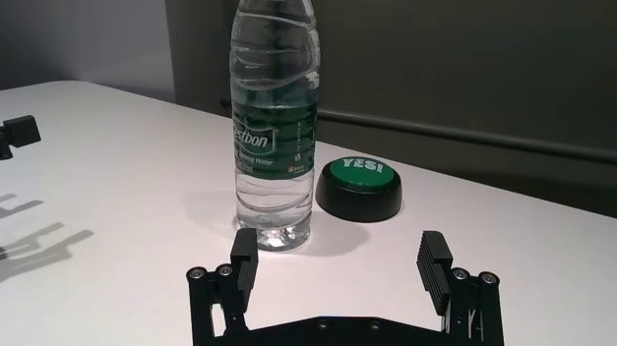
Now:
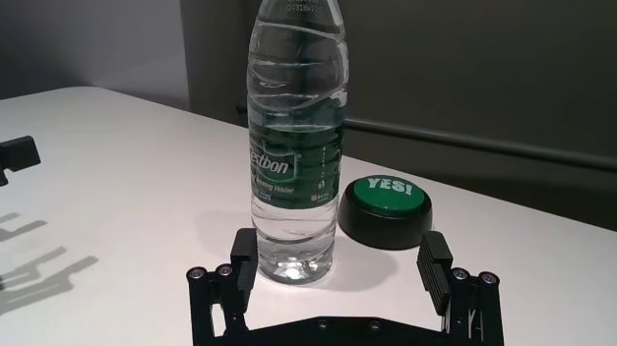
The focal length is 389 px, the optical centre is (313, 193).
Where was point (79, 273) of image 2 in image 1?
[76, 244]
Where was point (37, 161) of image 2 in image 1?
[38, 139]
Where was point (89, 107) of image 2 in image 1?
[77, 100]
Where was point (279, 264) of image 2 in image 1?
[262, 233]
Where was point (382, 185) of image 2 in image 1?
[355, 164]
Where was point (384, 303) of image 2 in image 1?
[355, 265]
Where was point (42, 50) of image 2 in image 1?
[29, 45]
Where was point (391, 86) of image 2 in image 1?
[370, 81]
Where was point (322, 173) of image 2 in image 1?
[298, 147]
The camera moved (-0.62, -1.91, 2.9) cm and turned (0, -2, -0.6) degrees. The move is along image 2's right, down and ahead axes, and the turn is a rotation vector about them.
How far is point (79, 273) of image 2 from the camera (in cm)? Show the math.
In image 1: (76, 244)
Lens distortion: small
Corrected for the turn = (76, 244) rotated by (0, 2, 0.6) degrees = (94, 241)
Shift in y = 241 − 273 = -32 px
Pixels from centre = 241 − 193 = 48 px
Depth = (focal length × move down − pixels from centre × move ahead) ÷ shift = (389 × (-1.91) − 48 × 2.9) ÷ (-32) = (-742.99 − 139.2) ÷ (-32) = -882.19 ÷ (-32) = 27.6 cm
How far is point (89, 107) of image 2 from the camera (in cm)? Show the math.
In image 1: (77, 100)
Lens distortion: small
Corrected for the turn = (77, 100) rotated by (0, 2, 0.6) degrees = (96, 100)
Shift in x = 96 − 89 = 7 px, too small to triangulate
Depth ≈ 59.2 cm
